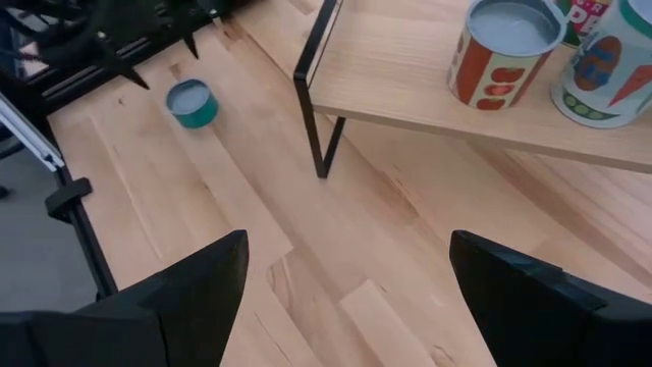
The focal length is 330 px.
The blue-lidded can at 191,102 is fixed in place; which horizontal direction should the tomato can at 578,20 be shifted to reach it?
Left
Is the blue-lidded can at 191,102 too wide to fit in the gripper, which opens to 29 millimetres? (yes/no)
Yes
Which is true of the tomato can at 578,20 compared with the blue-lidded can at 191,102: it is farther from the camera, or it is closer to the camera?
Closer
